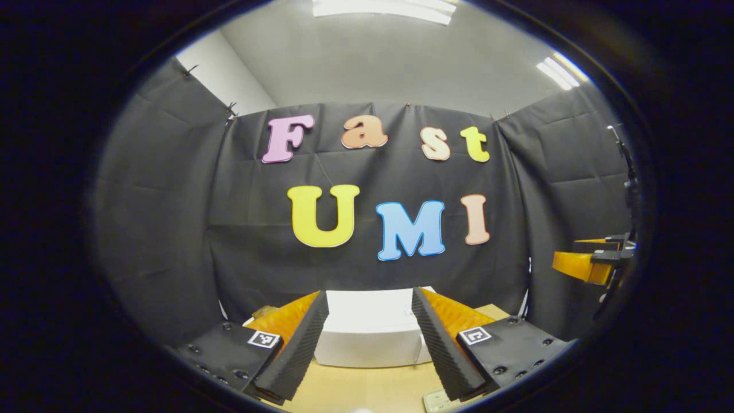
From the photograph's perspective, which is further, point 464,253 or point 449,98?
point 449,98

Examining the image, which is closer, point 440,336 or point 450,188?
point 440,336

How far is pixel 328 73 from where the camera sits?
1.52 meters

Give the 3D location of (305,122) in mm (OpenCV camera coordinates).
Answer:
(-361, -588, 940)

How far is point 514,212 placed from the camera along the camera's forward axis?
87.0cm

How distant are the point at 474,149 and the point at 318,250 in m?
1.17

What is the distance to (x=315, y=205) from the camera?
849 mm

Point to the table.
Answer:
[367,390]

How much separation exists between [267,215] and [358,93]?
199.1 cm

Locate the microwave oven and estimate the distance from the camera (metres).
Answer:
[369,335], 0.365 metres

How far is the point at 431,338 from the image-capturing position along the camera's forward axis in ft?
0.26

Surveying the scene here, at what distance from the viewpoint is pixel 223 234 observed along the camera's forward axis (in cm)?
72.0

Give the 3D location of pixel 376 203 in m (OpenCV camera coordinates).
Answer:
(0.049, -0.032, 0.882)

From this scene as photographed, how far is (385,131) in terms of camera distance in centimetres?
97.6

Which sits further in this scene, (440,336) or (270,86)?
(270,86)

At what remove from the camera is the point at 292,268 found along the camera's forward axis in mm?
775

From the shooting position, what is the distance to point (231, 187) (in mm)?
777

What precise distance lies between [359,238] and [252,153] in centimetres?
80.2

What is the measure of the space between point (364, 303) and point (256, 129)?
3.900ft
